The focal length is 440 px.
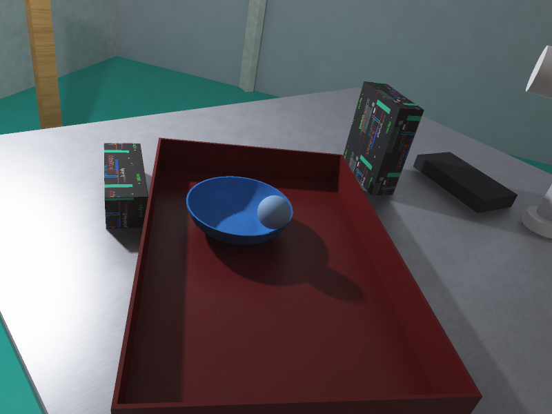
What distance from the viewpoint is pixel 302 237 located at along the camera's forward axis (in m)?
0.824

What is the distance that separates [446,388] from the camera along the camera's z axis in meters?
0.559

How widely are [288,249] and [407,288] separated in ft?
0.716

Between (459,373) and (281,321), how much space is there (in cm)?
24.1

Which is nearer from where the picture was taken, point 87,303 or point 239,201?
point 87,303

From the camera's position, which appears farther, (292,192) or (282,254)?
(292,192)

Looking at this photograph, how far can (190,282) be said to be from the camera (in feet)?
2.213

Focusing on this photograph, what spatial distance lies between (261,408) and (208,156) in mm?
597

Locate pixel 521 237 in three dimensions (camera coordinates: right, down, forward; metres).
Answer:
(0.541, 0.066, 0.969)

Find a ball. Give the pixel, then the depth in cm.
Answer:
[274, 212], 70.8 cm

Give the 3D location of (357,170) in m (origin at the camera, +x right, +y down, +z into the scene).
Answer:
(0.196, -0.088, 1.066)

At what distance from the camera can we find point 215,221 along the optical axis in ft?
2.664

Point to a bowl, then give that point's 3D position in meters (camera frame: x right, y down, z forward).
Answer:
(232, 209), at (-0.085, 0.005, 0.851)

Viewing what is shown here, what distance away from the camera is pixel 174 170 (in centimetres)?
94.8

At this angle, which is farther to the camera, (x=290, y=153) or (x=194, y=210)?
(x=290, y=153)

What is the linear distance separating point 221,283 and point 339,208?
0.351 meters

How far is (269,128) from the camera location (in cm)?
123.8

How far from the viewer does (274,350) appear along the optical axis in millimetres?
594

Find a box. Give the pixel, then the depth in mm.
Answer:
(465, 181), 1074 mm

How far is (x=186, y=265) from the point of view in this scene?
0.705 m
